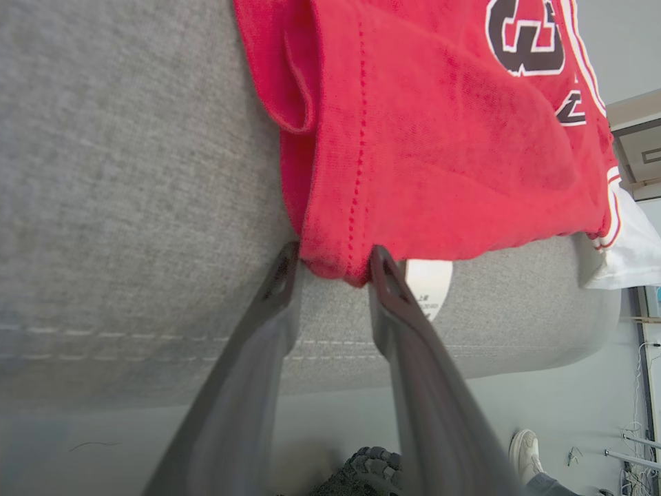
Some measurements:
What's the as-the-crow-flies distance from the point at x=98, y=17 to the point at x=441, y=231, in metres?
0.115 m
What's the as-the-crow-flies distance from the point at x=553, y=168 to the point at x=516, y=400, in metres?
1.073 m
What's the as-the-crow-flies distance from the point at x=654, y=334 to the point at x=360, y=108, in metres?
3.919 m
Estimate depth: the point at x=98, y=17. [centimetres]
5.8 cm
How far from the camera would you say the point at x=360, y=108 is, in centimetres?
8.4 cm
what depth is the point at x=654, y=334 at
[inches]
110.3 in
